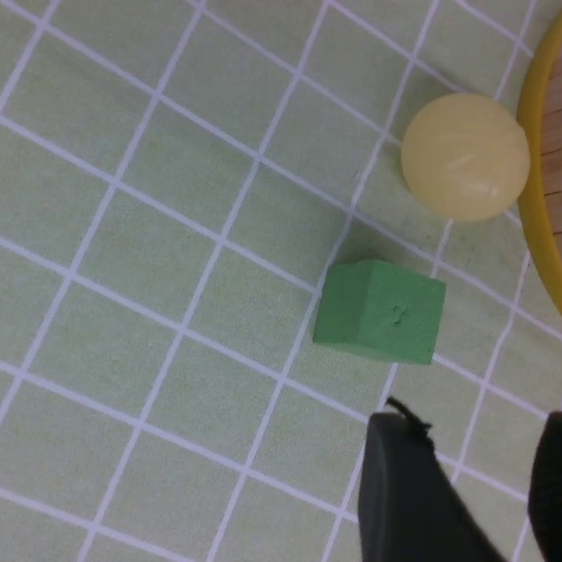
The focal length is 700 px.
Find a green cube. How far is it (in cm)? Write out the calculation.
Position in the image: (382, 301)
Opposite edges: (321, 298), (438, 322)
Size in the image = √((438 - 321)² + (322 - 298)²) = 119 px
Real size ≈ 4.7 cm
Distance = focal length × real size / size in the image = 700 × 4.7 / 119 = 27.6 cm
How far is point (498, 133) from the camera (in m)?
0.292
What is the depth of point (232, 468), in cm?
27.8
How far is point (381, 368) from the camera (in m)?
0.307
